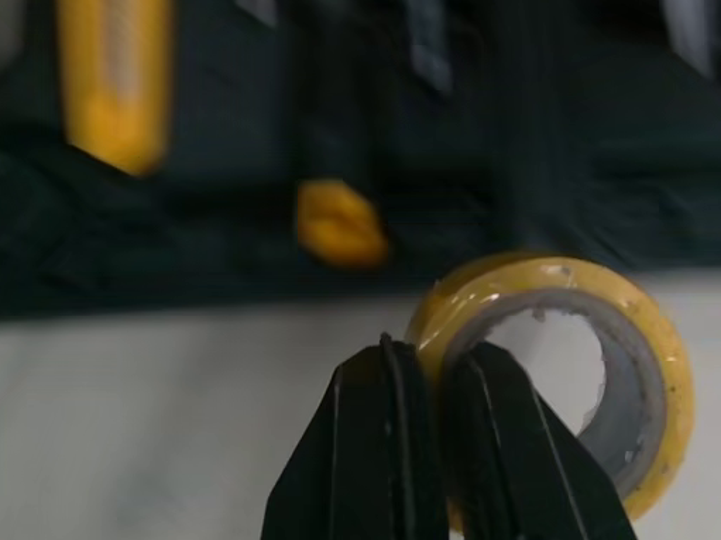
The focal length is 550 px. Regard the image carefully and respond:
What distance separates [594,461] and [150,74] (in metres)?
0.160

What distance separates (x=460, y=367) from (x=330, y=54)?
112 millimetres

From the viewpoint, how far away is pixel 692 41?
0.483ft

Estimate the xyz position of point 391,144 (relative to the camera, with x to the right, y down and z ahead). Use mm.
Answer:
(9, -35, 157)

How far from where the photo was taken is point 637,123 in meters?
0.147

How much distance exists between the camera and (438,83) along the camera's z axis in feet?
0.510

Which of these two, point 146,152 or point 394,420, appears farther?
point 146,152

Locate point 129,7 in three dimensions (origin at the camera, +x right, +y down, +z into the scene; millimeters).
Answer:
(-69, -78, 170)

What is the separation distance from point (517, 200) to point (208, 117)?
0.093 m

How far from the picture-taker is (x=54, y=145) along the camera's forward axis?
0.176m

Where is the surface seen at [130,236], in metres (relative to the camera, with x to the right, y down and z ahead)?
(-0.069, -0.010, 0.170)

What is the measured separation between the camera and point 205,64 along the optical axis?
6.60 inches

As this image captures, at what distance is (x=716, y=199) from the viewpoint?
0.144m

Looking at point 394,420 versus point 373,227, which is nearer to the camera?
point 394,420

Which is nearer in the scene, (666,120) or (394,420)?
(394,420)

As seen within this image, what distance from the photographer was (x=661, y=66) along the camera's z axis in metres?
0.148

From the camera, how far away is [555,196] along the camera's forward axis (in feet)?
0.475

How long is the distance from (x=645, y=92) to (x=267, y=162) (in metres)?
0.107

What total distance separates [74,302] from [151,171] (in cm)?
4.6

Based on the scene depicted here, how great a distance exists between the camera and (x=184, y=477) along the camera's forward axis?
0.161m
